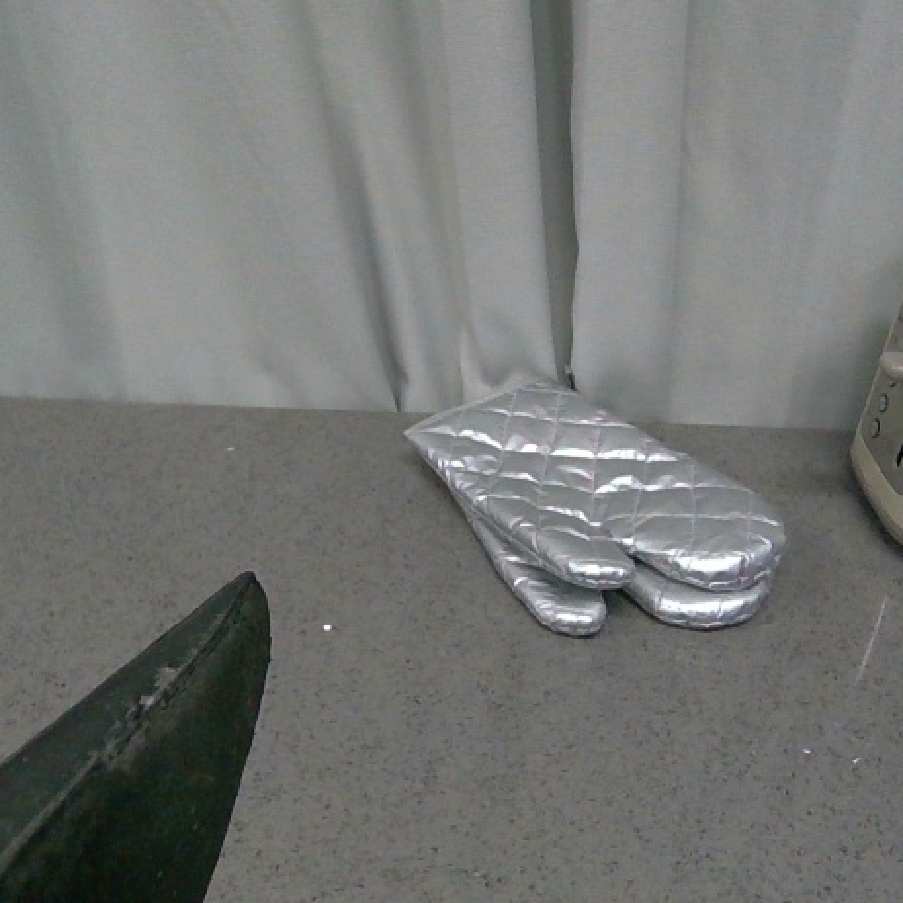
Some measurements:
Whats the length of the silver quilted mitt at pixel (575, 495)
Measure in centimeters. A rough figure will do. Leave out the unit. 28
distance from camera to the silver quilted mitt at pixel (575, 495) in centimeters? A rough figure will do. Leave out the unit. 54
